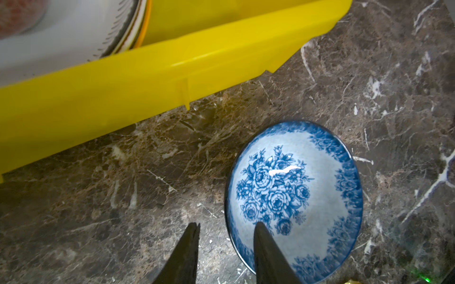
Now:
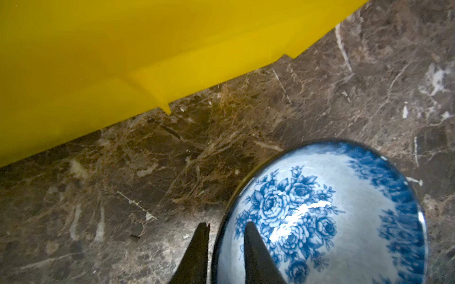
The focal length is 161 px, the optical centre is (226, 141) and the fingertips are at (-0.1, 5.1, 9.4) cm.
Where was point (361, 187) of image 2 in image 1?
[321, 156]
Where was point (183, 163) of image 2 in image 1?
[196, 148]
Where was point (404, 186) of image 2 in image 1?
[344, 149]
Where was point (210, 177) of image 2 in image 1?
[216, 158]
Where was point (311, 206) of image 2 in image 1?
[290, 177]
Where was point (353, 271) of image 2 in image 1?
[322, 219]
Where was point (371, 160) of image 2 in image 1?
[321, 133]
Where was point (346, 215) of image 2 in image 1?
[315, 180]
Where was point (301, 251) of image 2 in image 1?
[285, 212]
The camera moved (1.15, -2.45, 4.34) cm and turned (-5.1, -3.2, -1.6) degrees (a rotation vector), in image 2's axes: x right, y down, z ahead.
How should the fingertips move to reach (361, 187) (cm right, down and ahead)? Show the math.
Match in image 1: (321, 156)
Lens distortion: small
With the camera's turn undone = (321, 156) rotated by (5.1, 3.2, 1.6) degrees = (333, 145)
Disparity in y = 145 - 187 = -42 px
Pixels from centre = 145 - 141 = 4 px
Depth = (focal length * move down - pixels from centre * move ahead) / disparity = (161 * (-2.45) - 4 * 4.34) / (-42) = (-394.45 - 17.36) / (-42) = -411.81 / (-42) = 9.8 cm
Right of the camera: about 8.3 cm
Down from the camera: about 2.6 cm
Offset = (right, down, depth) - fingertips = (8.3, 2.6, 9.8) - (-0.1, 5.1, 9.4) = (8.4, -2.5, 0.4) cm
Between the fingers? no
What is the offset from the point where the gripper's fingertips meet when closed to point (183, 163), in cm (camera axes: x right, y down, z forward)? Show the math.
Match in image 1: (196, 148)
Lens distortion: small
With the camera's turn undone = (196, 148) rotated by (5.1, 3.2, 1.6) degrees = (205, 133)
Disparity in y = 133 - 163 = -30 px
Pixels from centre = 133 - 141 = -8 px
Depth = (focal length * move down - pixels from centre * move ahead) / disparity = (161 * (-2.45) - (-8) * 4.34) / (-30) = (-394.45 - (-34.72)) / (-30) = -359.73 / (-30) = 12.0 cm
Right of the camera = (x - centre x) * depth / focal length = (183 - 226) * 12.0 / 161 = -3.2 cm
Down from the camera = (y - centre y) * depth / focal length = (163 - 141) * 12.0 / 161 = 1.6 cm
Offset = (right, down, depth) - fingertips = (-3.2, 1.6, 12.0) - (-0.1, 5.1, 9.4) = (-3.1, -3.5, 2.6) cm
Between the fingers? no
